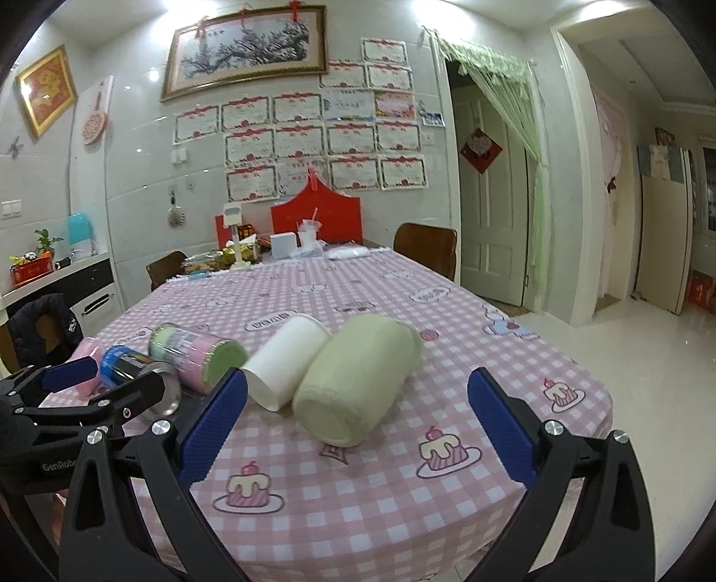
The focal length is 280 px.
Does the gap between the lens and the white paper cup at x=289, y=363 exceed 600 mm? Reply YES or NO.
NO
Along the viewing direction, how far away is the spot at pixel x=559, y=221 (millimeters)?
1643 mm
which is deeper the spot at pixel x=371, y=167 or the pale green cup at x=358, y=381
the spot at pixel x=371, y=167
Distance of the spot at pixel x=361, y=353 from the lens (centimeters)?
21.3 cm
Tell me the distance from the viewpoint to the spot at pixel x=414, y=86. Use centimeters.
126.7 cm
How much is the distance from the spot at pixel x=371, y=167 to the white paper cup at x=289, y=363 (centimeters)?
136.1 cm
